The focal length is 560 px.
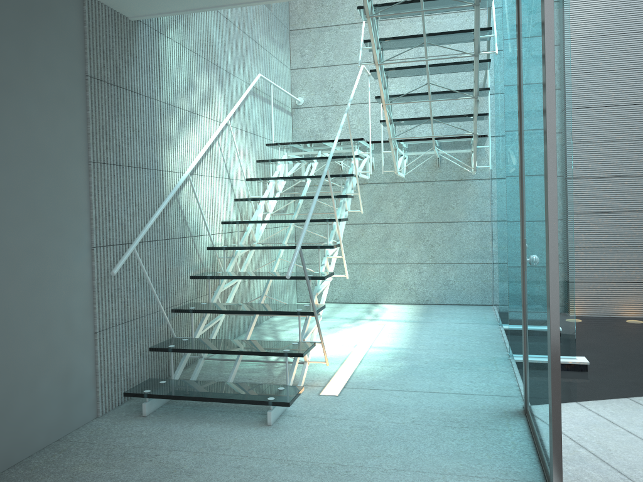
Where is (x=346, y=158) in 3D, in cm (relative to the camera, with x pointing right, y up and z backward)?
(20, 49, -430)

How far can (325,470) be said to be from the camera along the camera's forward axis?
2.04 metres

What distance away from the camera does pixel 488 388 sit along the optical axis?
2.92m

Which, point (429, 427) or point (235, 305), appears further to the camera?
point (235, 305)

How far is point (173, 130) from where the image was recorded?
133 inches

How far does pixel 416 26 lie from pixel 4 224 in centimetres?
438

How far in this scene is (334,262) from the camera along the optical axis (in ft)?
12.3

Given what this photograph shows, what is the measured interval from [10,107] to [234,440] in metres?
1.61

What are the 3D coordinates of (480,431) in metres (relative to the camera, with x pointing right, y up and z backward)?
(0.67, -0.89, -2.36)

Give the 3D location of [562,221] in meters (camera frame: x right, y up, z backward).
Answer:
(1.48, 0.00, -3.41)

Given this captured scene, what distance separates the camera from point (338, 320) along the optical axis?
4821 millimetres

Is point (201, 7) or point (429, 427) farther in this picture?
point (201, 7)

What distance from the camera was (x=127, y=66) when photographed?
2921mm

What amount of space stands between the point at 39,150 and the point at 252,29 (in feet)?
9.17

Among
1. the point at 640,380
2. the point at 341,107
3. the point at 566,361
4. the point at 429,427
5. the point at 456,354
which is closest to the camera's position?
the point at 429,427

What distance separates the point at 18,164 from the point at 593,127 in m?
4.55

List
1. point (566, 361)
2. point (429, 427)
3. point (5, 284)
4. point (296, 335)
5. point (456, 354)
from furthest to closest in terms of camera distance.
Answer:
1. point (296, 335)
2. point (456, 354)
3. point (566, 361)
4. point (429, 427)
5. point (5, 284)

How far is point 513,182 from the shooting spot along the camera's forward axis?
116 inches

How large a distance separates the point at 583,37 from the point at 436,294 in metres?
2.68

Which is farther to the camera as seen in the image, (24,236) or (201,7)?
(201,7)

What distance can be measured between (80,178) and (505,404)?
2.27 metres

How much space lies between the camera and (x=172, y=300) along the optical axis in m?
3.33

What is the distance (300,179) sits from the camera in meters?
4.25
